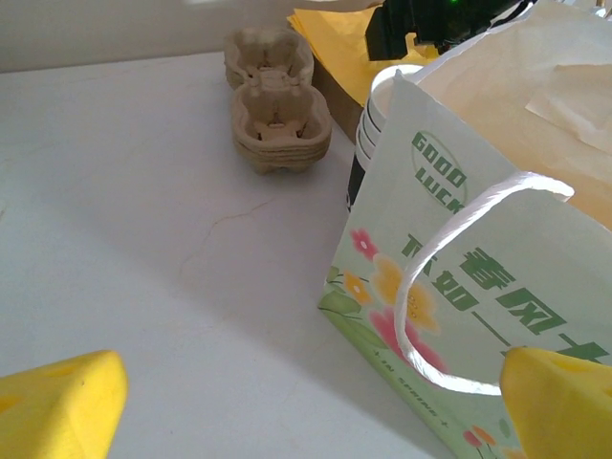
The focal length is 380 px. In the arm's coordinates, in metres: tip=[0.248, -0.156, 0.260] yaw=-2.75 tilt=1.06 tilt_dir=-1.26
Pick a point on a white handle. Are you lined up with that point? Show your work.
White handle: at (523, 181)
Spot straight below the gripper: (267, 447)
Offset right in the picture ≈ 0.050 m
Offset up in the picture ≈ 0.040 m
Picture right, in the arm's axes = (cos(yaw), sin(yaw)) = (cos(-2.75), sin(-2.75)) = (-0.924, -0.382)
Picture up, in the arm's axes = (-sin(yaw), cos(yaw)) = (0.382, -0.924)
Move = offset right × picture right + offset up × picture up = 0.050 × (-0.924, -0.382) + 0.040 × (0.382, -0.924) = (-0.031, -0.056) m
Target = tip + move = (0.248, -0.156) + (-0.031, -0.056) = (0.217, -0.212) m
Length of the move = √((-0.031)² + (-0.056)²) = 0.064 m
Lined up (within 0.02 m)? 0.064 ≥ 0.02, so no
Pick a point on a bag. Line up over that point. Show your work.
Bag: at (509, 267)
Spot straight below the gripper: (267, 447)
Offset right in the picture ≈ 0.082 m
Offset up in the picture ≈ 0.046 m
Picture right, in the arm's axes = (cos(yaw), sin(yaw)) = (cos(-2.75), sin(-2.75)) = (-0.924, -0.382)
Picture up, in the arm's axes = (-sin(yaw), cos(yaw)) = (0.382, -0.924)
Move = offset right × picture right + offset up × picture up = 0.082 × (-0.924, -0.382) + 0.046 × (0.382, -0.924) = (-0.058, -0.074) m
Target = tip + move = (0.248, -0.156) + (-0.058, -0.074) = (0.190, -0.230) m
Length of the move = √((-0.058)² + (-0.074)²) = 0.094 m
Lined up already (within 0.02 m)? 0.094 ≥ 0.02, so no
